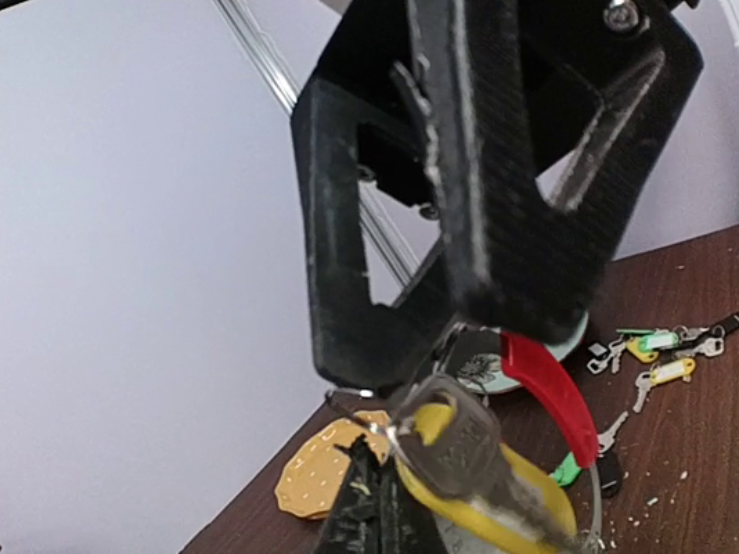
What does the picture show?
A black robot gripper holds a key with a yellow tag above a dark wooden table with more tagged keys, an orange scalloped dish and a red-handled object.
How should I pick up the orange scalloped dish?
Grip it gently by its rim and keep it level as you lift.
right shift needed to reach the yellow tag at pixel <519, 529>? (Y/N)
Y
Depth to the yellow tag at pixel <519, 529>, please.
0.076 metres
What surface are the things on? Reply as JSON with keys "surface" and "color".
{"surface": "wooden table", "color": "dark brown"}
